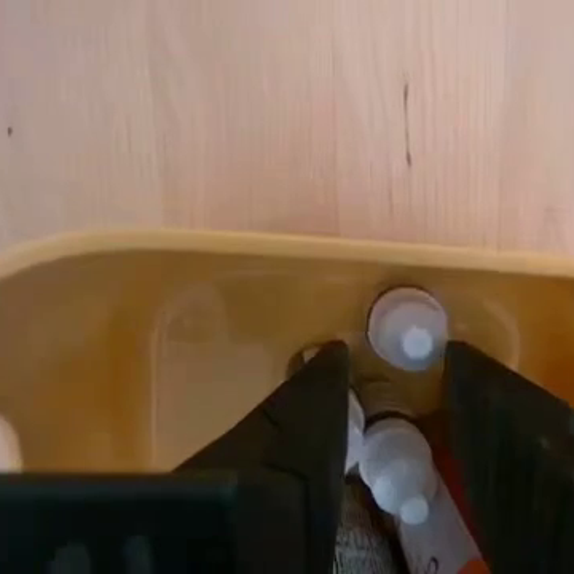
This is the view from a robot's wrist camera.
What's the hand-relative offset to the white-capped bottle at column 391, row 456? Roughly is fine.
0.00 m to the right, 0.02 m down and 0.00 m back.
